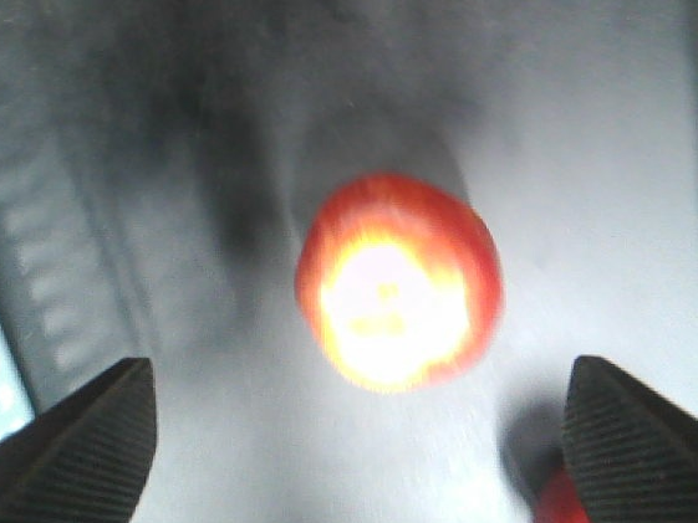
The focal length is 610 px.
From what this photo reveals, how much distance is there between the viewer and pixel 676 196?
0.863ft

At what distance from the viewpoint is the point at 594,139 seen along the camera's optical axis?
0.263 m

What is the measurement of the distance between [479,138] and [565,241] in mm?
60

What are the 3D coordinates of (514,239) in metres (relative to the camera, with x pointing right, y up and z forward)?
(0.074, 0.010, 0.273)

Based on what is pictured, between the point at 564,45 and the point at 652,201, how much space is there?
7.8 centimetres

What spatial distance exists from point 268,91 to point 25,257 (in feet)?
0.468

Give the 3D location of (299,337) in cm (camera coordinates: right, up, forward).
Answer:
(-2.4, -3.6, 29.3)

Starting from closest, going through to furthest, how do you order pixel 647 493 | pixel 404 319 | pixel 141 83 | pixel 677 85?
pixel 647 493 < pixel 404 319 < pixel 677 85 < pixel 141 83

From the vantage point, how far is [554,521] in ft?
0.799

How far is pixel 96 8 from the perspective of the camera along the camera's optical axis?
0.278 meters

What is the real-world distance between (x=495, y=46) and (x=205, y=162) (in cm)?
13.9

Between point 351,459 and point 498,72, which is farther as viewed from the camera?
point 351,459

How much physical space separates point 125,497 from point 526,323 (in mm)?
211

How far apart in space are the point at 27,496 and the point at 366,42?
0.233 m

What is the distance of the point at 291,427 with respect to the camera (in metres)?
0.300

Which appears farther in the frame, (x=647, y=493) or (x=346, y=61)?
(x=346, y=61)

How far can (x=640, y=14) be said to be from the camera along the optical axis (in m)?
0.253

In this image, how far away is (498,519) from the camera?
29.5cm

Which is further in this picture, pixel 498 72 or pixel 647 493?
pixel 498 72

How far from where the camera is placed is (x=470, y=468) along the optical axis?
29.3 centimetres

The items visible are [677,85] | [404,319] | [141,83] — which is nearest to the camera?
[404,319]

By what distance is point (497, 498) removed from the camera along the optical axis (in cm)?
29.4

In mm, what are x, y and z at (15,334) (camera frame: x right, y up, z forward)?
(-162, -36, 305)
